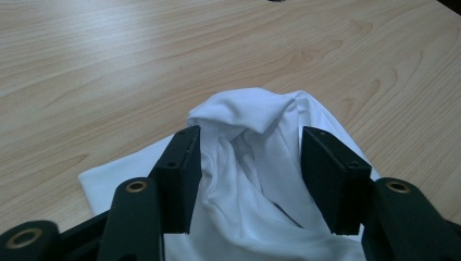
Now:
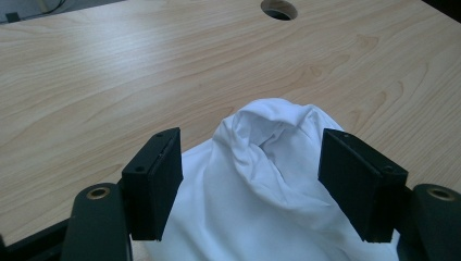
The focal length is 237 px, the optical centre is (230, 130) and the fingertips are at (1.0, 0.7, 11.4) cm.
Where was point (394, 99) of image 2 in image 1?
[388, 87]
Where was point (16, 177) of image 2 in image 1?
out of view
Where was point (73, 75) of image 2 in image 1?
[34, 53]
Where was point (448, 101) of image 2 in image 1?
[442, 91]
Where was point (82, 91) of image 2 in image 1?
[43, 72]
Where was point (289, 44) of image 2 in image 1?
[279, 26]
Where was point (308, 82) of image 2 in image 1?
[298, 67]
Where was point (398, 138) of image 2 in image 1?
[392, 128]
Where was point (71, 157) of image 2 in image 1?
[27, 145]
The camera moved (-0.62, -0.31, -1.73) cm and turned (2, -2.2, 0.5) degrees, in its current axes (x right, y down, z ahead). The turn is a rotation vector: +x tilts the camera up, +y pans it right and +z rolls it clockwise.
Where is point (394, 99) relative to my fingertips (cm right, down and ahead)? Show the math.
Same point in image 1: (388, 87)
Lens distortion: small
Corrected for the turn = (388, 87) rotated by (-2, 2.2, -0.5) degrees = (400, 93)
Parallax in x = 400 − 394 = 6 px, too small to triangulate
Depth by eye ≈ 24.0 cm
Right of the camera ≈ 16.8 cm
Down from the camera ≈ -3.2 cm
From the fingertips = (right, down, depth) − fingertips = (16.8, -3.2, 24.0) − (1.0, 0.7, 11.4) = (15.8, -3.9, 12.6) cm
Between the fingers? no
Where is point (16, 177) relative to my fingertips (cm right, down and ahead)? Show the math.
Same point in image 1: out of view, so can't triangulate
Depth by eye ≈ 15.0 cm
Right of the camera ≈ -13.7 cm
Down from the camera ≈ 3.0 cm
From the fingertips = (right, down, depth) − fingertips = (-13.7, 3.0, 15.0) − (1.0, 0.7, 11.4) = (-14.7, 2.3, 3.6) cm
Between the fingers? no
